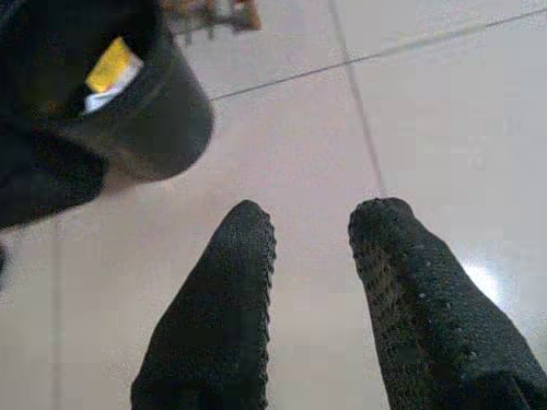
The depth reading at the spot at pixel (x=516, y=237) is 613 mm.
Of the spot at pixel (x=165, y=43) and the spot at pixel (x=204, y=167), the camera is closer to the spot at pixel (x=165, y=43).
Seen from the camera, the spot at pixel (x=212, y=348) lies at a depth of 62 mm.
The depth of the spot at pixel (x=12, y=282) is 775 mm.
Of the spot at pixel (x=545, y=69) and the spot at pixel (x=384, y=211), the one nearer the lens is the spot at pixel (x=384, y=211).
